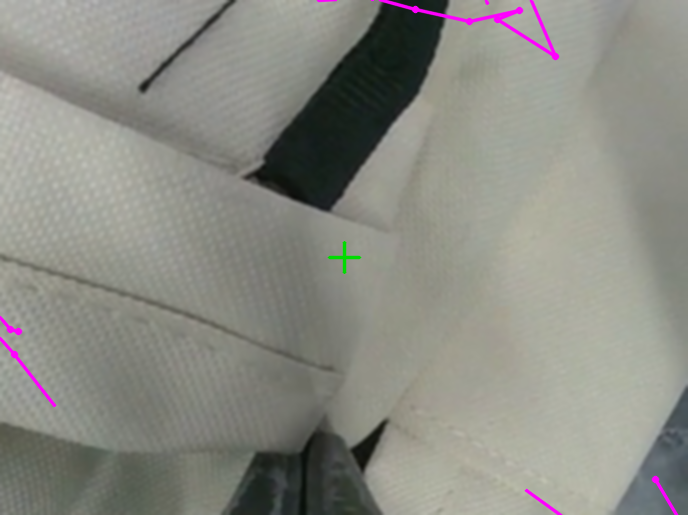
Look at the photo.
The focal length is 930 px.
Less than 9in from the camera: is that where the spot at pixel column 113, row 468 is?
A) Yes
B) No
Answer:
A
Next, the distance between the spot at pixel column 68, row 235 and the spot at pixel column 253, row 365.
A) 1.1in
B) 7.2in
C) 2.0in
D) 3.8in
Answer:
A
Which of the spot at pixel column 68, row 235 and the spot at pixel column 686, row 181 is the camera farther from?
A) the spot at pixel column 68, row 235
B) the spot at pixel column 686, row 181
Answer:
B
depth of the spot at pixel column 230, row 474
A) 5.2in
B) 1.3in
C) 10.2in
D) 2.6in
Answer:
A
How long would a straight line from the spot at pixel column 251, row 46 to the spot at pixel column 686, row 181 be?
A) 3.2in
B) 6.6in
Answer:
A
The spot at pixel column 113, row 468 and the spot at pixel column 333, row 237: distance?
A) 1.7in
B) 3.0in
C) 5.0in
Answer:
A
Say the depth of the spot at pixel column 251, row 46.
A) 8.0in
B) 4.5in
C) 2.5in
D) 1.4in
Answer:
B
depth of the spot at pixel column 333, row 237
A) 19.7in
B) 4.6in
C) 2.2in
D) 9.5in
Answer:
B
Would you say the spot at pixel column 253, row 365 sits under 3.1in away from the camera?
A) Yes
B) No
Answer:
B
